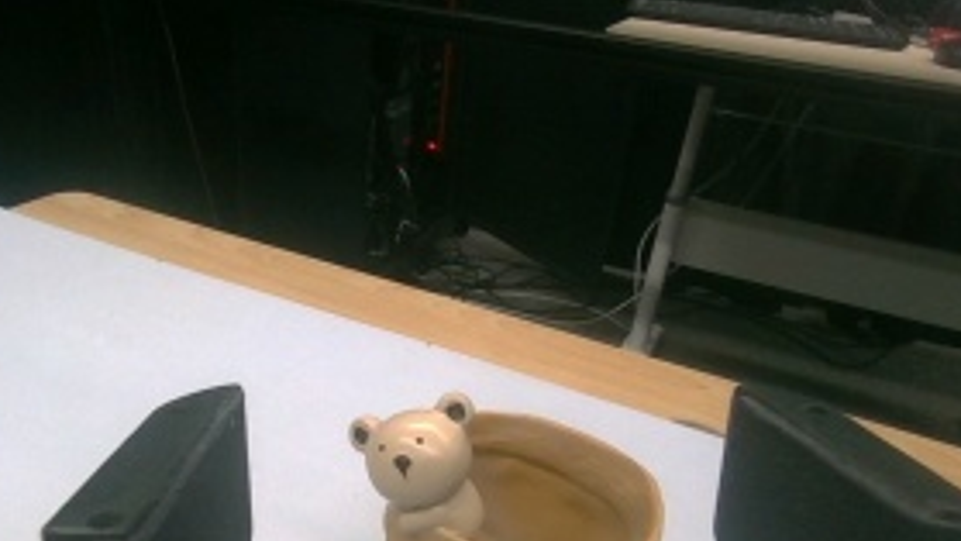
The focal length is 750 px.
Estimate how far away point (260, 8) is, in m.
1.16
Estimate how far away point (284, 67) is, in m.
1.43
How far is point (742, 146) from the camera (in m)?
1.67
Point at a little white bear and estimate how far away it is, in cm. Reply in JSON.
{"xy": [415, 446], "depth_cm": 18.8}
